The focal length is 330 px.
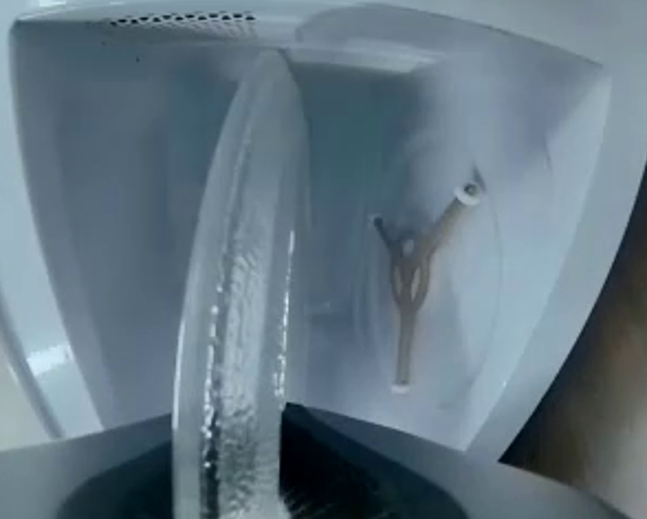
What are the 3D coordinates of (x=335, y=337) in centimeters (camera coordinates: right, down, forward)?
(1.5, 9.3, 39.2)

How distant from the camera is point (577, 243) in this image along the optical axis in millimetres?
109

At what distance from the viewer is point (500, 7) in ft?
0.23

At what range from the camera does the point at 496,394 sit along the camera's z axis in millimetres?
146

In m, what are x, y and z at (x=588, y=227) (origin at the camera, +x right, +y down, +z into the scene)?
(0.096, -0.011, 0.106)

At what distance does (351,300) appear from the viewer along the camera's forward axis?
39.1cm

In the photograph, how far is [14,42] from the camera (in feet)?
0.19

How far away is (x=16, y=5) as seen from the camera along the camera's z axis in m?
0.05

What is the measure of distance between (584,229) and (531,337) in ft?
0.16

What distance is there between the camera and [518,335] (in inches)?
5.40

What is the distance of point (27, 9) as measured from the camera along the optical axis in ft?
0.18

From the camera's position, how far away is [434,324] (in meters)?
0.22

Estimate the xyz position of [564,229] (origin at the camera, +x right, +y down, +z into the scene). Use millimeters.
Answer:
(90, -10, 113)
